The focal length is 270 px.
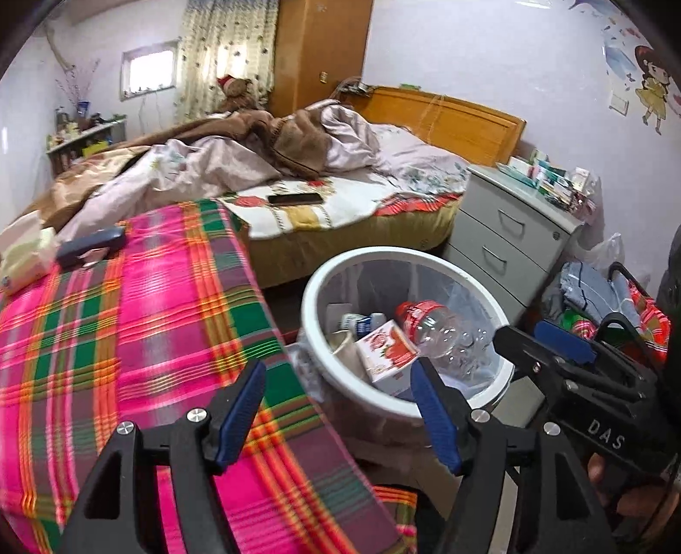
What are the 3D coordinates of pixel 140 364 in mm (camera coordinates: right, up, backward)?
(-179, -74, -179)

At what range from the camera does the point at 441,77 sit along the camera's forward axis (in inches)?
44.30

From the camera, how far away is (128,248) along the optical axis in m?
0.302

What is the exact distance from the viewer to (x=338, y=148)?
917 mm

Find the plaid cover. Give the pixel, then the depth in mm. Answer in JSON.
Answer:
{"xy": [138, 341], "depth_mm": 197}

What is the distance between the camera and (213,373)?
0.192m

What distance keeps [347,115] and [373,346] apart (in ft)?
3.299

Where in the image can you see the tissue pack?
(26, 259)

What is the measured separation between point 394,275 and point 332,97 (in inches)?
71.43

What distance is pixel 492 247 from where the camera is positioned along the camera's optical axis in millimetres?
750

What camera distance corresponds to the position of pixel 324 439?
166mm

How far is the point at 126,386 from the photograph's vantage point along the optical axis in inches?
6.27

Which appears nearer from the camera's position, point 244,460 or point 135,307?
point 244,460

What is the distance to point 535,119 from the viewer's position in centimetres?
78.3

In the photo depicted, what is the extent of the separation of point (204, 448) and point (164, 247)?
0.341 meters

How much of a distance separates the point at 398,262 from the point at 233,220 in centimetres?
30.6

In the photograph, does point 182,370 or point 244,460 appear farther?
point 182,370

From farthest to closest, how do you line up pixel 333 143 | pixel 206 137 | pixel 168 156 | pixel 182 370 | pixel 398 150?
pixel 398 150, pixel 333 143, pixel 206 137, pixel 168 156, pixel 182 370

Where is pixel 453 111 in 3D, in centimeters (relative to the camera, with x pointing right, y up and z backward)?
(56.7, 84.1, -106.6)
